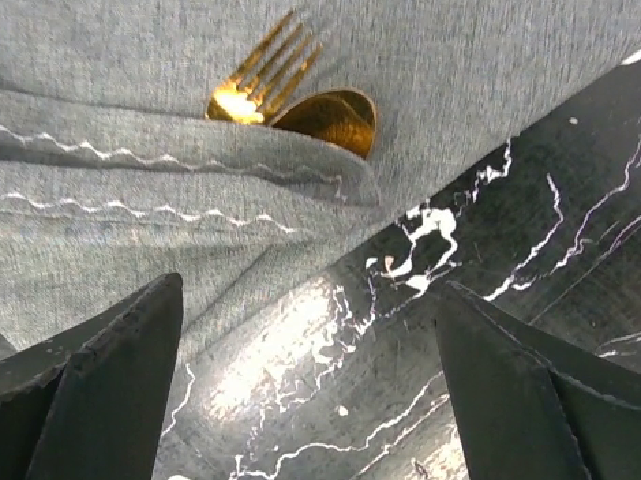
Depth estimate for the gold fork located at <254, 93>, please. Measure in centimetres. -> Along the camera's viewing axis, the gold fork located at <254, 93> is 24.2cm out.
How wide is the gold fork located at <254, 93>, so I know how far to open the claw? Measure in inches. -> The gold fork located at <254, 93> has a width of 1.0in.
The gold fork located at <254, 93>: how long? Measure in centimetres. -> In the real world, the longest dimension of the gold fork located at <254, 93> is about 5.4cm.
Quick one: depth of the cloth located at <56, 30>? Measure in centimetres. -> The estimated depth of the cloth located at <56, 30> from the camera is 25.1cm.
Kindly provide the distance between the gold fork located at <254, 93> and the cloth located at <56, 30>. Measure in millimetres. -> The gold fork located at <254, 93> and the cloth located at <56, 30> sit about 101mm from each other.
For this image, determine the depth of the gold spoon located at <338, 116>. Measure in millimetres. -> From where the picture was taken, the gold spoon located at <338, 116> is about 227mm away.
